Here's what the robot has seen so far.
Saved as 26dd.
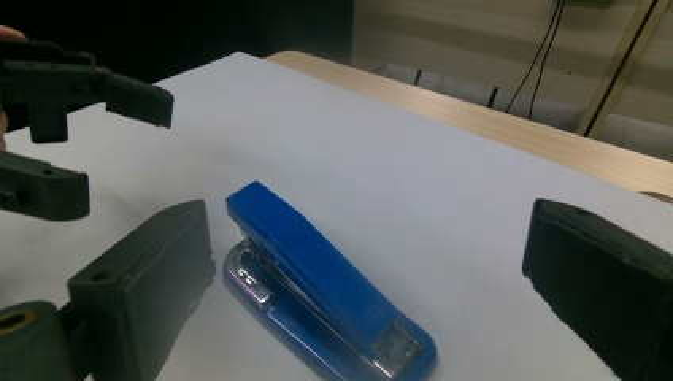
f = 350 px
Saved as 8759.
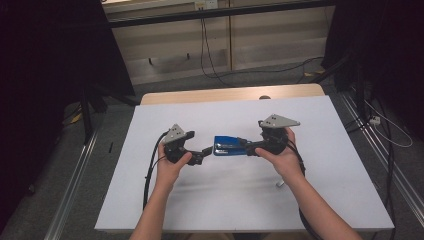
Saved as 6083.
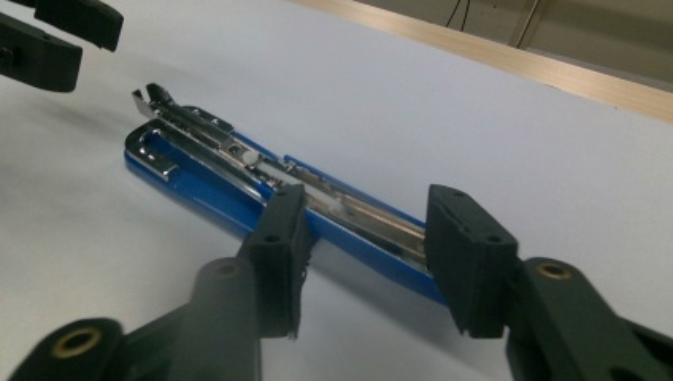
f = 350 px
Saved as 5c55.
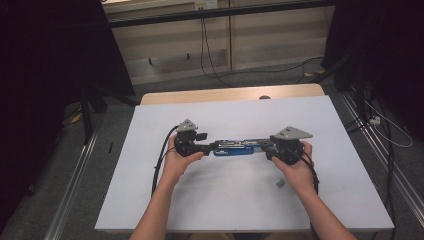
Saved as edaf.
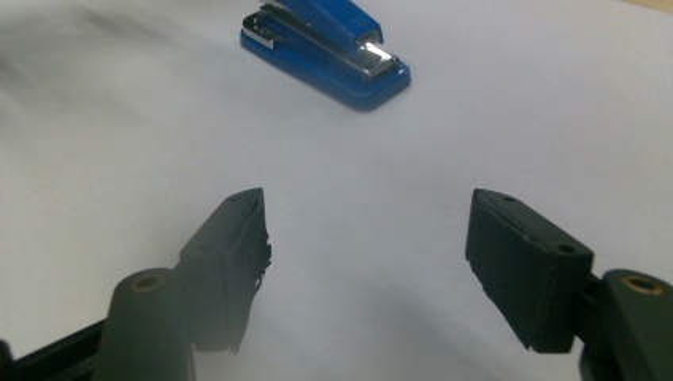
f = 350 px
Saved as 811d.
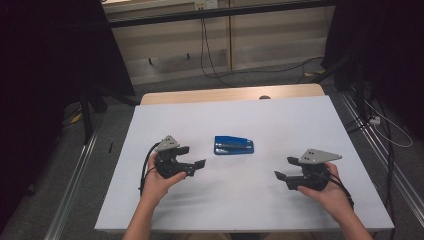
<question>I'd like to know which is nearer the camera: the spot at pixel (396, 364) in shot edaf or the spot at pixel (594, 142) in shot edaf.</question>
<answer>The spot at pixel (396, 364) in shot edaf</answer>
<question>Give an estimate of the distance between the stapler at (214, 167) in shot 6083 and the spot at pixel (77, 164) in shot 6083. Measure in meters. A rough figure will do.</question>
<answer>About 0.10m</answer>
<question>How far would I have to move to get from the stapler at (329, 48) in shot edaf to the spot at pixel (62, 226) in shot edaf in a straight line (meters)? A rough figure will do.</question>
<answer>About 0.17m</answer>
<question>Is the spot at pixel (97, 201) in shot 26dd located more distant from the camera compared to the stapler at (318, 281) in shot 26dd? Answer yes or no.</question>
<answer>Yes</answer>
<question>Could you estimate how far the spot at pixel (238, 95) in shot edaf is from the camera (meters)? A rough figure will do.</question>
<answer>About 0.22m</answer>
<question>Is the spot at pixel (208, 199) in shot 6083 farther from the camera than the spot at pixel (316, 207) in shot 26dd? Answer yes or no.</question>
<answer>No</answer>
